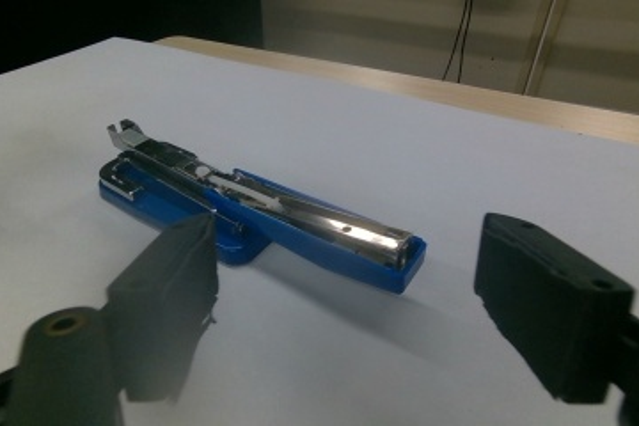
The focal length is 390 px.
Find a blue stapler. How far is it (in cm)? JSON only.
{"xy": [164, 187], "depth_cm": 22.7}
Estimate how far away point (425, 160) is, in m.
0.267
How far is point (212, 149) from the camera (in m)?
0.296
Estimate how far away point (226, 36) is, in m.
1.166
